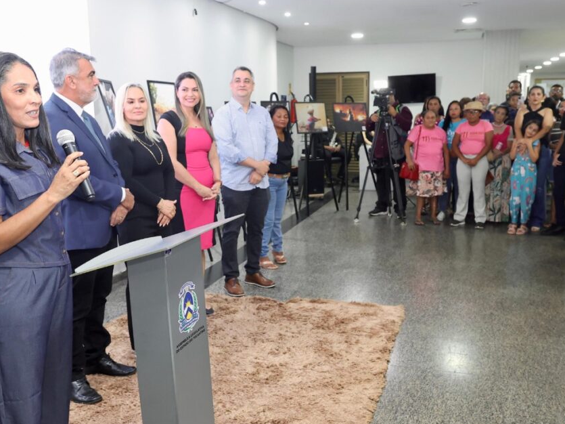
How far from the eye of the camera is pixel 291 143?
495cm

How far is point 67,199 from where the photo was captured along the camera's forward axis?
2.33 metres

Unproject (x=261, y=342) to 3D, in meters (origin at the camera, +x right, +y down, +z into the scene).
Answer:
(-0.12, 0.77, 3.11)

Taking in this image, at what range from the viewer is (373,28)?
9.03 m

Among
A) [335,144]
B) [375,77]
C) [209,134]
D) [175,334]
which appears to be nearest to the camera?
[175,334]

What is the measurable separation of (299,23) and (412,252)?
4.84 m

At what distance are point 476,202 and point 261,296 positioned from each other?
3493 mm

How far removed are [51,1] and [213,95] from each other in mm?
3069

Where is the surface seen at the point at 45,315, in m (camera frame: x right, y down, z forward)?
(-0.66, 0.29, 1.46)

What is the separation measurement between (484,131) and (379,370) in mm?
4182

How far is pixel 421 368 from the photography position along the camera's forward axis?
2758 mm

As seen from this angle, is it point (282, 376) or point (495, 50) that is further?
point (495, 50)

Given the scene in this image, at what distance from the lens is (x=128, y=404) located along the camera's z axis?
2434 mm

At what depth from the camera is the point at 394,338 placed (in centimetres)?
313

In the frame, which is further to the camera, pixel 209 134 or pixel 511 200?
pixel 511 200

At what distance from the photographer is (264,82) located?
8383 millimetres

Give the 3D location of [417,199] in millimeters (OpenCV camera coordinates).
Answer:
(1674, -156, 6488)

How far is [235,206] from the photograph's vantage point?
3.84 metres

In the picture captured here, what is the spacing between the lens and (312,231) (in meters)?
6.14

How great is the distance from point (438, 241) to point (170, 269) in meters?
4.63

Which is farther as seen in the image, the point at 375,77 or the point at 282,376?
the point at 375,77

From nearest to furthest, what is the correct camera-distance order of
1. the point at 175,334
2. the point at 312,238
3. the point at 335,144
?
the point at 175,334 → the point at 312,238 → the point at 335,144

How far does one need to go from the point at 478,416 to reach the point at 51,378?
5.77 feet
